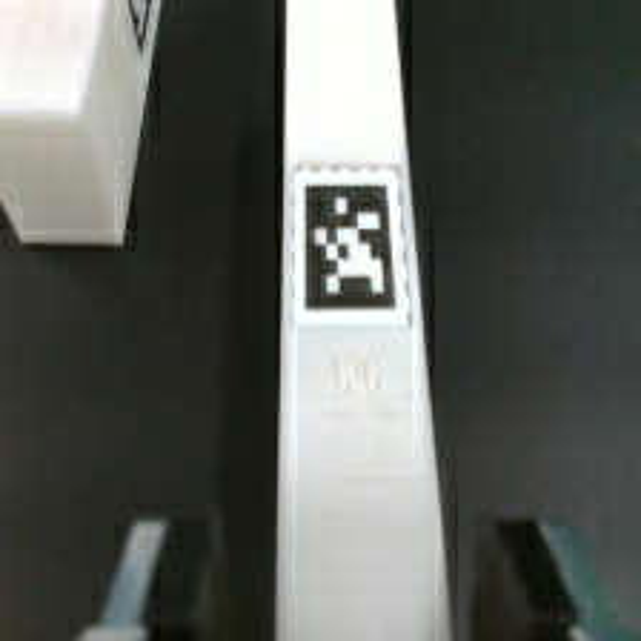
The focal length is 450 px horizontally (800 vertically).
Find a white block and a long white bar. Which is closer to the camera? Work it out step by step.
White block: pixel (72, 130), depth ≈ 11.3 cm
Long white bar: pixel (350, 430), depth ≈ 8.8 cm
Compare the depths: 8.8 < 11.3
Answer: long white bar
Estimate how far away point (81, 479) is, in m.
0.114
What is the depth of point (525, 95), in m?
0.161
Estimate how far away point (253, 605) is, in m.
0.107
